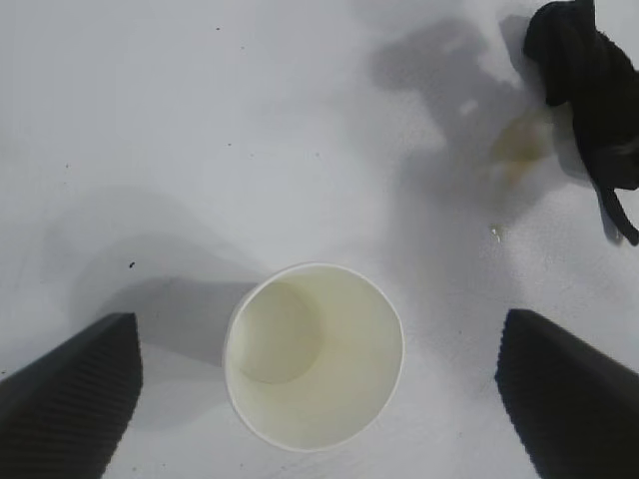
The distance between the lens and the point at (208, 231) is 24.7 centimetres.
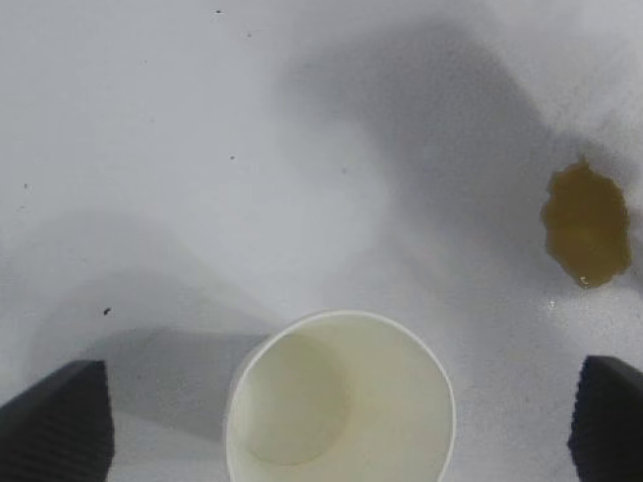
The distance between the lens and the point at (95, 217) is 24.4 centimetres.
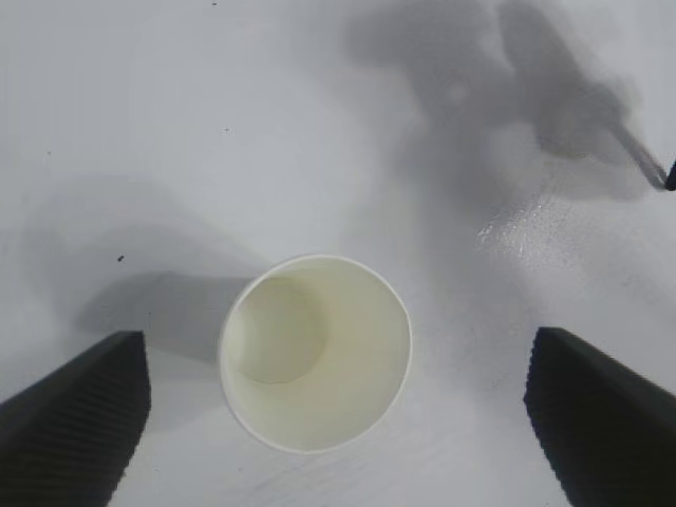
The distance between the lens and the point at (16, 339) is 21.7 centimetres.
